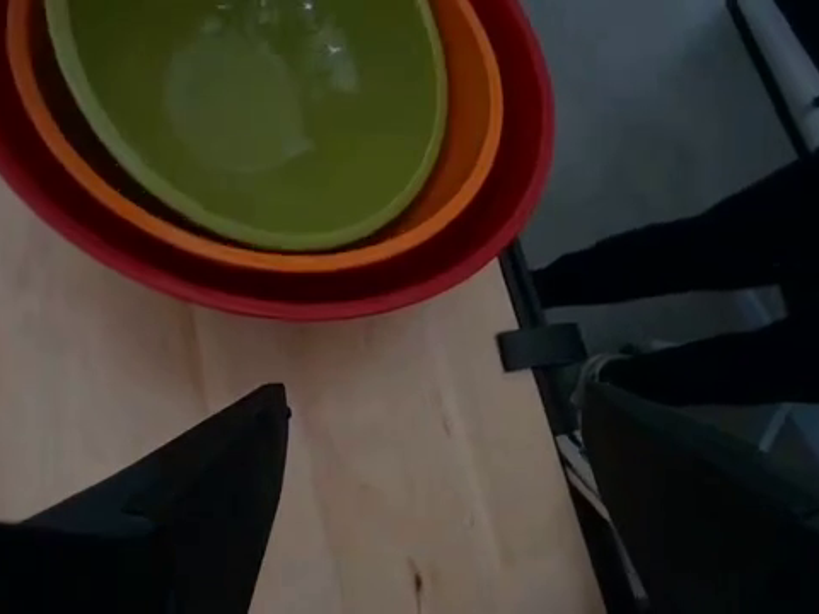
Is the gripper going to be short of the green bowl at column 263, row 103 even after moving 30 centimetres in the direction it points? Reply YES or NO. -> NO
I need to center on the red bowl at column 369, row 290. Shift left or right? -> left
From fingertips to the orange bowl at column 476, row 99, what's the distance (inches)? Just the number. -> 8.8
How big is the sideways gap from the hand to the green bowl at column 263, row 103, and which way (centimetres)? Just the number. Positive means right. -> -8.5
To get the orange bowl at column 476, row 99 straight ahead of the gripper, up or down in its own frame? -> up
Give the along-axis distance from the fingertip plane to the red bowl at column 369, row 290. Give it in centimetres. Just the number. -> 12.0
